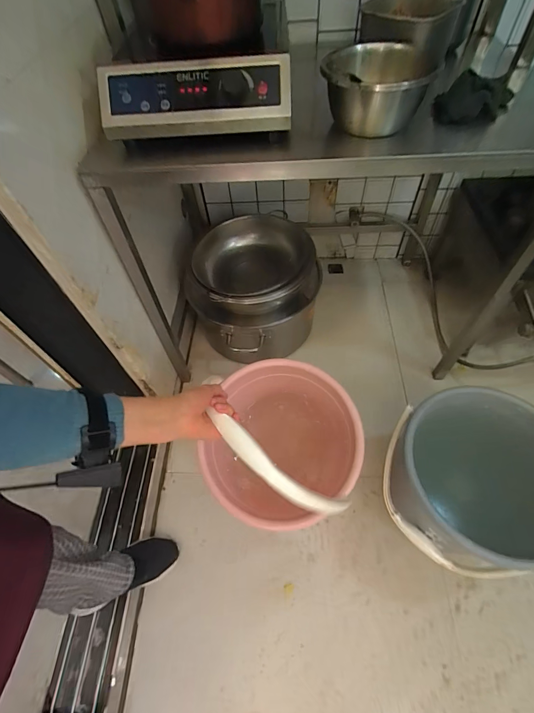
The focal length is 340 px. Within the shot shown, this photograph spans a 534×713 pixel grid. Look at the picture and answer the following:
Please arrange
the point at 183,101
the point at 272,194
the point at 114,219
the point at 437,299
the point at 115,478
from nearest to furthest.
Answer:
the point at 115,478
the point at 183,101
the point at 114,219
the point at 272,194
the point at 437,299

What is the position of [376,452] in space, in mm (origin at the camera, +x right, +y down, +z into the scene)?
(335, 294, 1045)

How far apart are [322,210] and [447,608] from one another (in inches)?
51.01

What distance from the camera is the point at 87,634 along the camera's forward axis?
82.0 cm

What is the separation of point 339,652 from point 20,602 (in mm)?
701

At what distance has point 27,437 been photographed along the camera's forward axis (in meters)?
0.340

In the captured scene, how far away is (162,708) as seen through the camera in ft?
2.487

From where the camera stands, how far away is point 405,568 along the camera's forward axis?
878mm

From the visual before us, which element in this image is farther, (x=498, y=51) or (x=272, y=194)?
(x=272, y=194)

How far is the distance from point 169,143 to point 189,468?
0.840 meters

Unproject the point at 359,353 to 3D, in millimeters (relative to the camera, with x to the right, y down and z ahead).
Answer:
(348, -10, 1286)

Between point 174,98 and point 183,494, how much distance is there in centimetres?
95.0

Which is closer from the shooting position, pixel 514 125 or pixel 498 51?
pixel 498 51

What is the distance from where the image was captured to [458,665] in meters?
0.769

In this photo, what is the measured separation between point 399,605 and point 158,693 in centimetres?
59.4

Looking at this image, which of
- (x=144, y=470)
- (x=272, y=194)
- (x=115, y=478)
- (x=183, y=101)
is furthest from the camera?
(x=272, y=194)

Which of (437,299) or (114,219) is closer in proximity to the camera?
(114,219)

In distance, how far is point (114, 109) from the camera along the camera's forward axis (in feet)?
1.905

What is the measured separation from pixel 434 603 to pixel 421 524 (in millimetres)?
229

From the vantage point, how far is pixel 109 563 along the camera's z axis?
0.667 meters

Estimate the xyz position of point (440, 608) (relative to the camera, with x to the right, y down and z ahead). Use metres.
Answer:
(0.418, 0.606, 0.821)

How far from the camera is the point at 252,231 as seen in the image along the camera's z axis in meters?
1.092

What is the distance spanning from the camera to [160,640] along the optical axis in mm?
823
